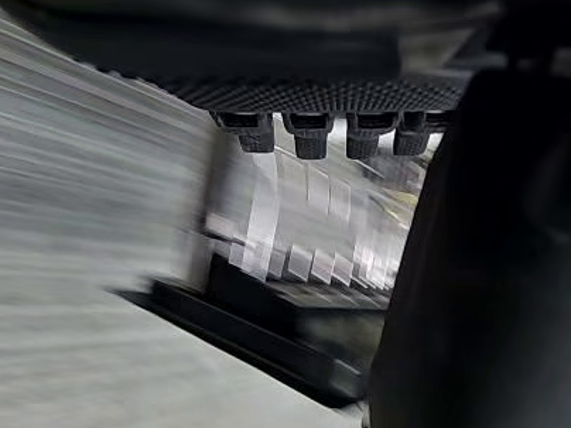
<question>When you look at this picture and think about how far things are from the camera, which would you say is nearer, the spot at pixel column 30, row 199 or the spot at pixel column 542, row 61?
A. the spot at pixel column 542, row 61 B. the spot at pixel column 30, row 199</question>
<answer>A. the spot at pixel column 542, row 61</answer>
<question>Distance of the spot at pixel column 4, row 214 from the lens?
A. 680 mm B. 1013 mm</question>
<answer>A. 680 mm</answer>
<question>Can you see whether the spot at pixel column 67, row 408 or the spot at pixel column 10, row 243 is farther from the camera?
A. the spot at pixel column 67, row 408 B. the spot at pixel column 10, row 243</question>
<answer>A. the spot at pixel column 67, row 408</answer>
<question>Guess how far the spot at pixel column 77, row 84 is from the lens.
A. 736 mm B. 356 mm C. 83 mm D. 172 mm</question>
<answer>A. 736 mm</answer>
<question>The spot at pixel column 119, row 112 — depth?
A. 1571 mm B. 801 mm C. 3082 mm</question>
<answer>B. 801 mm</answer>
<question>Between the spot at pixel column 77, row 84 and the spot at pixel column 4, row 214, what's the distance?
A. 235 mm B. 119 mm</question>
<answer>A. 235 mm</answer>
